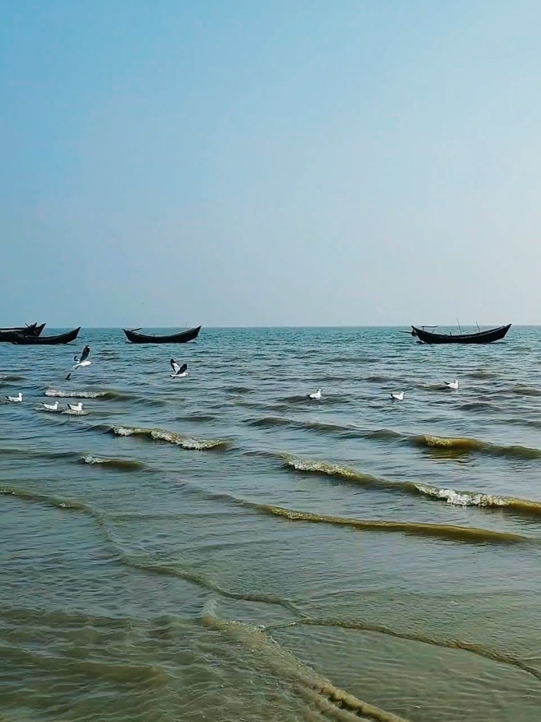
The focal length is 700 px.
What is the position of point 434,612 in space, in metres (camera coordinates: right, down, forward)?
(1.16, 1.77, 4.99)

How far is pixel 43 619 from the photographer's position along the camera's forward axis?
4.74m

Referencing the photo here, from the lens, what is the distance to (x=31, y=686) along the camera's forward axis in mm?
3840

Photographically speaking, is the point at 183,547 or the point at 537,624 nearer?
the point at 537,624

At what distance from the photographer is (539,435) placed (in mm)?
13767

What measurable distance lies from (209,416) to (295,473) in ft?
23.6

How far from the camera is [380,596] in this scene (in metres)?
5.32

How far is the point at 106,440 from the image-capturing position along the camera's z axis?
45.0 feet

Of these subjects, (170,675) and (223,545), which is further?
(223,545)

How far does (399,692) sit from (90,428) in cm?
1264

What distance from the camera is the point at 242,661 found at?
4168 millimetres

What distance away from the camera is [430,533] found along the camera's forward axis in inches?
282

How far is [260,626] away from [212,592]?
2.46ft

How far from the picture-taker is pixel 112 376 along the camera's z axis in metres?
32.0

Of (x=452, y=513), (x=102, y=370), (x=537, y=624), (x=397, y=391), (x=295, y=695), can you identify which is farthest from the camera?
(x=102, y=370)

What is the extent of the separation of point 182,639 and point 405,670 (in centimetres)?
139

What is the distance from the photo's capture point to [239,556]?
633cm

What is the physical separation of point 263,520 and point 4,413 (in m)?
12.9

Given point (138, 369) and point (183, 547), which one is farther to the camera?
point (138, 369)

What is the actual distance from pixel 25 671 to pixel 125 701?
697 millimetres

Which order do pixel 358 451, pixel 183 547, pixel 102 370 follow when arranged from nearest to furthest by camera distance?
pixel 183 547 < pixel 358 451 < pixel 102 370

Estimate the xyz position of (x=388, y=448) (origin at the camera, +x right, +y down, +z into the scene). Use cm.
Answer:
(212, 158, 1270)

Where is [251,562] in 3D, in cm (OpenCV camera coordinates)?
(-16, 175, 614)
